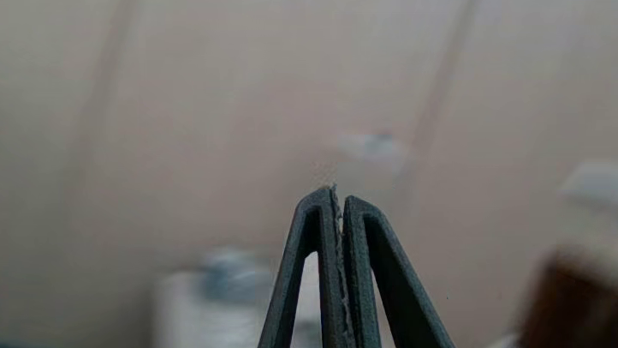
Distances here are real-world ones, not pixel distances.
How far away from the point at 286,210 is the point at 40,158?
642 millimetres

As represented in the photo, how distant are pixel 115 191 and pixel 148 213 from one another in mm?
103

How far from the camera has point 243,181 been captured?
151.7 centimetres

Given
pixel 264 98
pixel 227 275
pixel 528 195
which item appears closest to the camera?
pixel 227 275

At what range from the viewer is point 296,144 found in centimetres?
153.3

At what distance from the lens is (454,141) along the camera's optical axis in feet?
5.38

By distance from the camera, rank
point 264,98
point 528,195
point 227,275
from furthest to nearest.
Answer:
1. point 528,195
2. point 264,98
3. point 227,275

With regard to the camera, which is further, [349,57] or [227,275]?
[349,57]

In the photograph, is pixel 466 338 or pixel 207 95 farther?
pixel 466 338

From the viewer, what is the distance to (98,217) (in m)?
1.44

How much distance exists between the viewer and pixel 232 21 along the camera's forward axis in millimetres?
1435

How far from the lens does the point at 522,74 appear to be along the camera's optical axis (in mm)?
1649

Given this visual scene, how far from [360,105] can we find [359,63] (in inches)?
4.26

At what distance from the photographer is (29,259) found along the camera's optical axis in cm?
141.8

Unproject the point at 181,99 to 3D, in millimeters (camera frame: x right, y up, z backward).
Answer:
(-327, 189, -1440)

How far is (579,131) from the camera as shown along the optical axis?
1.73 m

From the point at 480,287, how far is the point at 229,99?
0.97 m

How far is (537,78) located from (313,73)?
26.17 inches

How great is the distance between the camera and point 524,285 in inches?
70.24

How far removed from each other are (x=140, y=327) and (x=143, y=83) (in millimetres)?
670

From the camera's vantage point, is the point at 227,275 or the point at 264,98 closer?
the point at 227,275

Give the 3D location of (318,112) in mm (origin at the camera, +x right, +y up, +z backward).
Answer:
(24, 161, -1531)

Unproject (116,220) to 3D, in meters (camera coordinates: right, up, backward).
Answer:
(-0.512, -0.125, -1.455)
